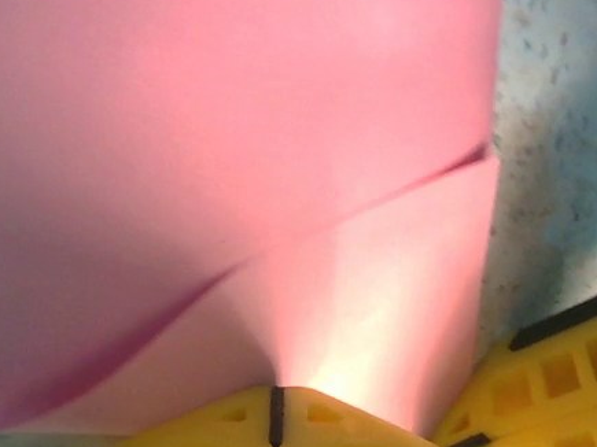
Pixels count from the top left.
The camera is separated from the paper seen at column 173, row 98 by six centimetres.
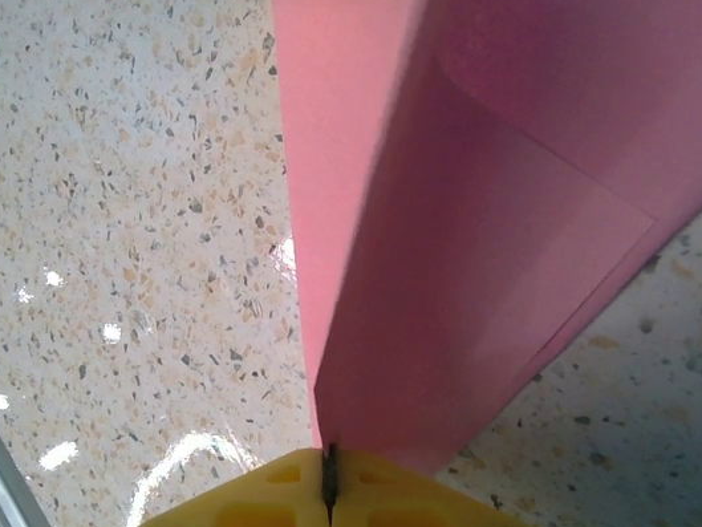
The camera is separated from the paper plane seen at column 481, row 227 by nine centimetres.
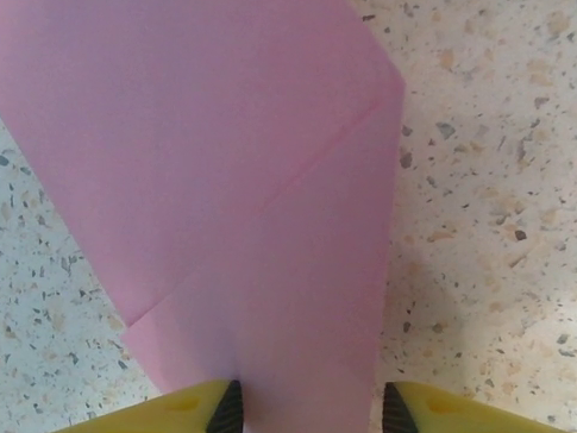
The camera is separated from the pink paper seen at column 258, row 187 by eleven centimetres.
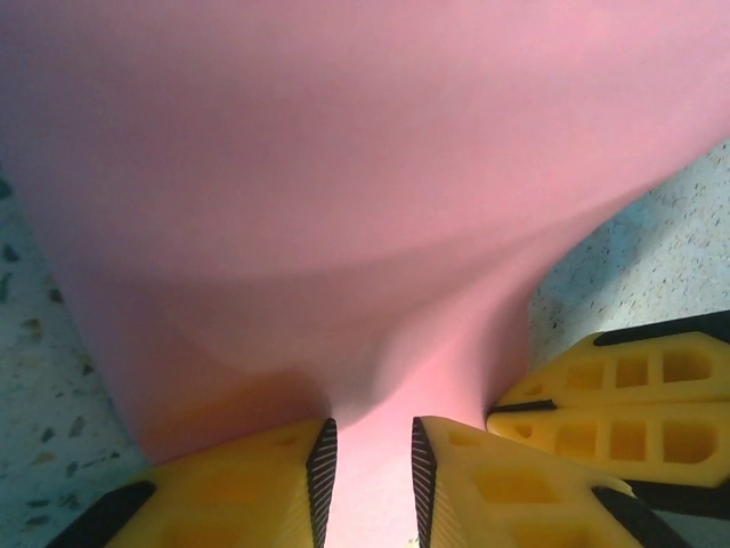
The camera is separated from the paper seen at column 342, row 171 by seven centimetres.
